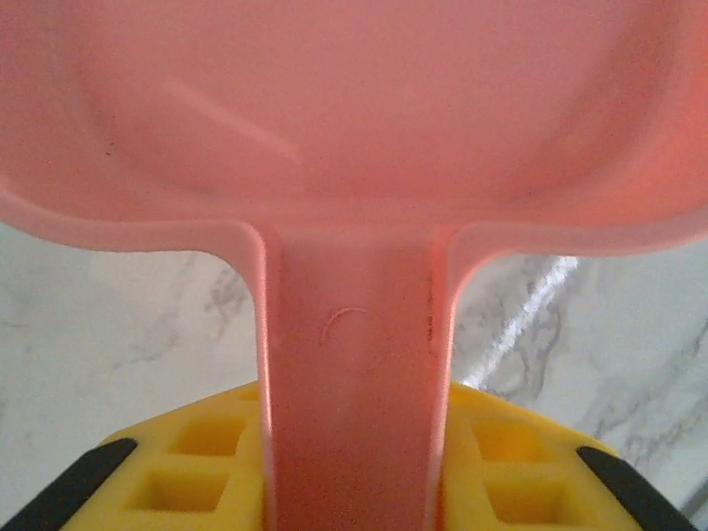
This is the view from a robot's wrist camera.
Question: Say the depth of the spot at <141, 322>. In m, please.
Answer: Depth: 0.180 m.

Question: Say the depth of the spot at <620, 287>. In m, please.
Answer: Depth: 0.174 m.

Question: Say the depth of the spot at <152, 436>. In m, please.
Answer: Depth: 0.063 m.

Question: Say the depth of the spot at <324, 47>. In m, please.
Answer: Depth: 0.085 m.

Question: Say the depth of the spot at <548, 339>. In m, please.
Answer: Depth: 0.178 m.

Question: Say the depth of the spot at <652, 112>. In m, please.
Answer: Depth: 0.077 m.

